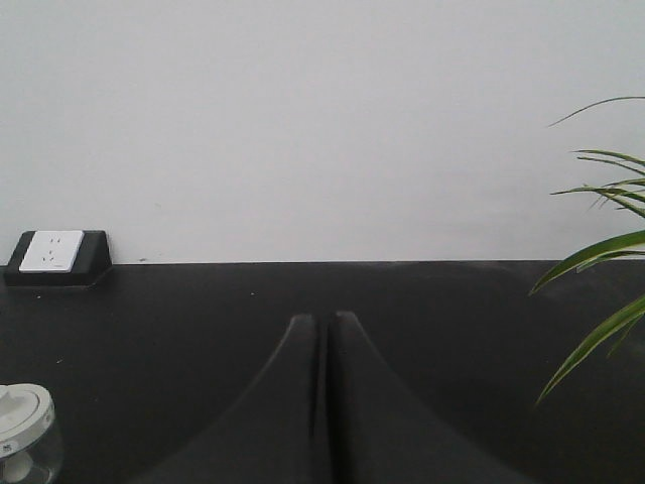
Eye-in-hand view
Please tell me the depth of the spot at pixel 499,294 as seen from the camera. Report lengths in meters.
About 0.798 metres.

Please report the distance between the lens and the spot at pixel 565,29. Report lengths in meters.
About 0.796 metres.

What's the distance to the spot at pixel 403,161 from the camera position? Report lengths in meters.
About 0.872 metres.

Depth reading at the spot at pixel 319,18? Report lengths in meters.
About 0.781 metres.

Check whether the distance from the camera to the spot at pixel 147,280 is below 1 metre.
Yes.

